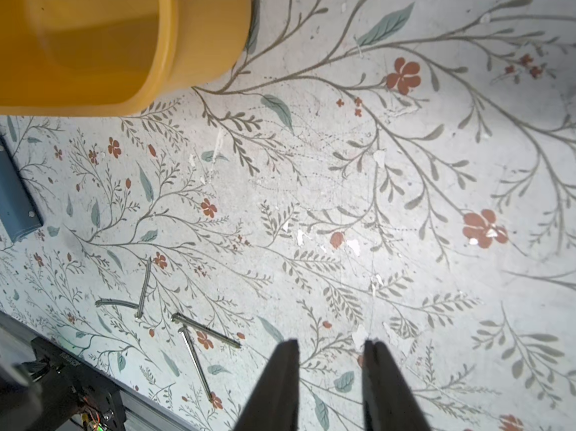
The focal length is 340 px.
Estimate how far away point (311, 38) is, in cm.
17.3
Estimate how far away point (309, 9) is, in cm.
17.0
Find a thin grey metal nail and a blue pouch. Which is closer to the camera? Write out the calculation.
Thin grey metal nail: pixel (183, 330), depth ~ 30.3 cm
Blue pouch: pixel (6, 197), depth ~ 36.1 cm
Comparison: 30.3 < 36.1
Closer: thin grey metal nail
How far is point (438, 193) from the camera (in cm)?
16.4
